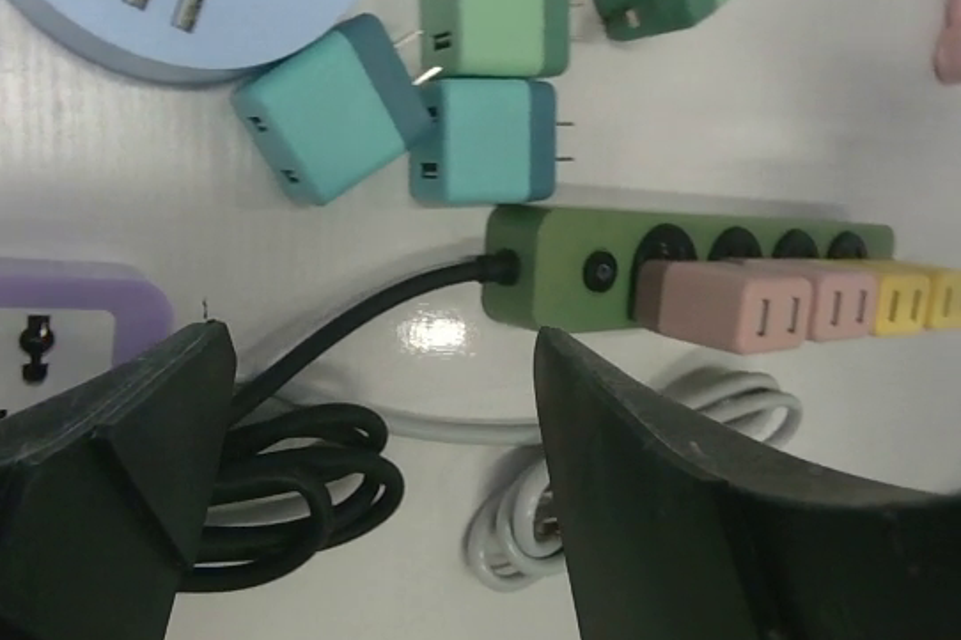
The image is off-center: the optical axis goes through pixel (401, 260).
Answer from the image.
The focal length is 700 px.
Give the green power strip's coordinates in the camera frame, in cm, with axes x right, y up, z backward. 6.4, 0.2, -24.6
hey, could you tell me where the teal plug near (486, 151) is compared to the gripper's fingertips? i'd like x, y, z in cm, with the camera's axes being x right, y up, z backward. 3.2, 5.1, -7.4
